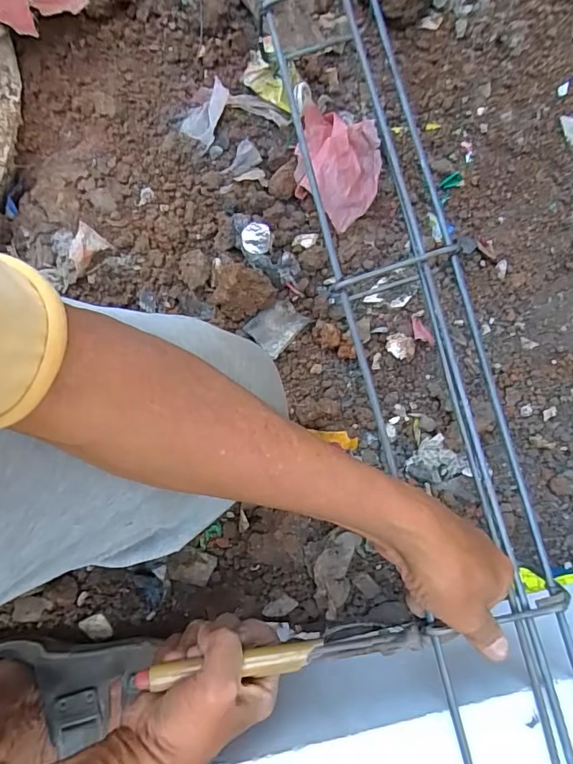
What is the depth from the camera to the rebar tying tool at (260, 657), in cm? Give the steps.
Edge pixels: (134, 687), (422, 629)
True span parallel to the image plane: about 22.8 cm
Span in pixels = sqrt((422 - 134)^2 + (687 - 629)^2) = 294 px
Focal length: about 470 px
Distance = focal length * true span / span in pixels = 470 * 22.8 / 294 = 36.4 cm
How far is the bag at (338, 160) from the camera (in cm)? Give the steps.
Edge pixels: (337, 113), (337, 233)
True span parallel to the image plane: about 16.4 cm
Span in pixels = 233 - 113 = 120 px
Distance = focal length * true span / span in pixels = 470 * 16.4 / 120 = 64.2 cm
